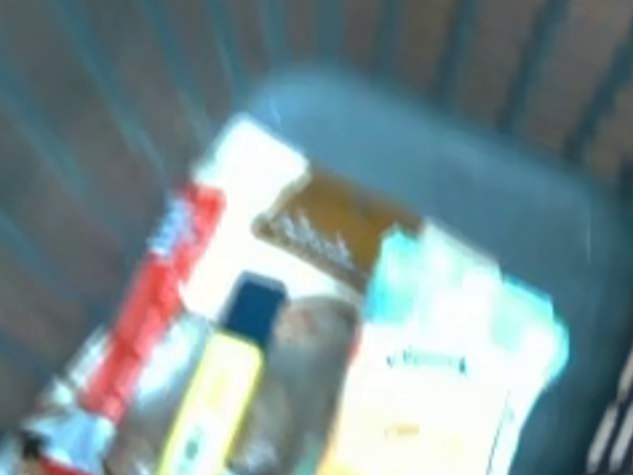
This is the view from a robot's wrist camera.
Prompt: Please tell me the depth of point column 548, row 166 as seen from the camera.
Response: about 0.458 m

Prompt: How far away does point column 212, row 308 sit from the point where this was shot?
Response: about 0.410 m

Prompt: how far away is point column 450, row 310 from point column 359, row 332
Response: about 0.033 m

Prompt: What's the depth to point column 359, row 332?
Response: about 0.314 m

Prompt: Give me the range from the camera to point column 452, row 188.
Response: about 0.465 m

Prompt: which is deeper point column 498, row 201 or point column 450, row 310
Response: point column 498, row 201

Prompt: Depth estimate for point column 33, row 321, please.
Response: about 0.364 m

